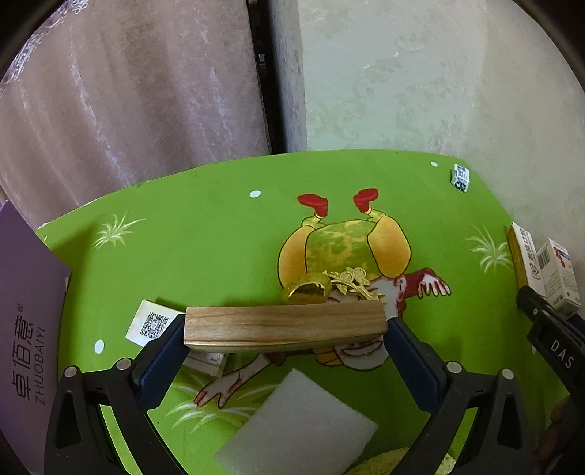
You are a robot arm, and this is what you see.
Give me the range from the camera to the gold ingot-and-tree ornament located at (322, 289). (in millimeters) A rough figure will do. 126
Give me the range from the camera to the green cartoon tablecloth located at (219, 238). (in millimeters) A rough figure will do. 167
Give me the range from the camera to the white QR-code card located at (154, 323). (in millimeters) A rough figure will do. 113
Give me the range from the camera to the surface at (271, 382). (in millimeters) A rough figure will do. 105
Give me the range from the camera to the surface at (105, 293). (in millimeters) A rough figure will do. 142
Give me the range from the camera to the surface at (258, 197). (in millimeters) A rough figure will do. 190
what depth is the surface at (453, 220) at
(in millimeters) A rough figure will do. 163
